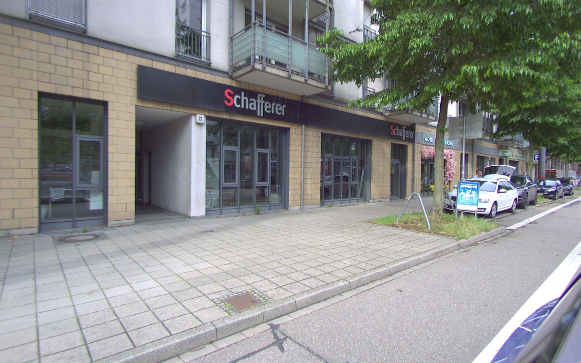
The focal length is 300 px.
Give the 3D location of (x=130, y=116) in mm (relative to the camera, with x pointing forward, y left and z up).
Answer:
(9261, 4810, 1838)

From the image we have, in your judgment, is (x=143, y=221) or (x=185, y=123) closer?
(x=143, y=221)

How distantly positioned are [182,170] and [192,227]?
2.36 metres

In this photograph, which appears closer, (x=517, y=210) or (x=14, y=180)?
(x=14, y=180)

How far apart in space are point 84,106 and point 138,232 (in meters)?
3.80

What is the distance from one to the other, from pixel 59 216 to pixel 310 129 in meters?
8.26

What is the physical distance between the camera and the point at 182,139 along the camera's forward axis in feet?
30.2

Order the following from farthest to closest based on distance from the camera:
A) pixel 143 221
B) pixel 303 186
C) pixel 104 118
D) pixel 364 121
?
pixel 364 121 > pixel 303 186 > pixel 143 221 > pixel 104 118

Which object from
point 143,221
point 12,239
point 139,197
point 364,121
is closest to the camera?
point 12,239

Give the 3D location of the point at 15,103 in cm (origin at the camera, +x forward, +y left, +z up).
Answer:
(618, 558, 147)

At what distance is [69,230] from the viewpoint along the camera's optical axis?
22.6 ft

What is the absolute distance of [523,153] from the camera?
32733mm

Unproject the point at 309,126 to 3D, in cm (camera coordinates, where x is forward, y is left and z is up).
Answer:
(1164, -87, 191)

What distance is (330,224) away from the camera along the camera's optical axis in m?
8.54

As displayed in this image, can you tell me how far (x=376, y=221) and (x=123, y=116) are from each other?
293 inches

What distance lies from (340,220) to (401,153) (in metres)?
9.83

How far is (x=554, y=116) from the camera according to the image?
671 inches

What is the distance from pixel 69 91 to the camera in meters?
6.74

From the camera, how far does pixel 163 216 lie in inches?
353

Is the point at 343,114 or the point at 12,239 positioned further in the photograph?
the point at 343,114

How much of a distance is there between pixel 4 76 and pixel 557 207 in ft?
71.9

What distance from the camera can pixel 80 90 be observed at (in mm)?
6880

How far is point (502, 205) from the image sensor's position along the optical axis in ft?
38.9
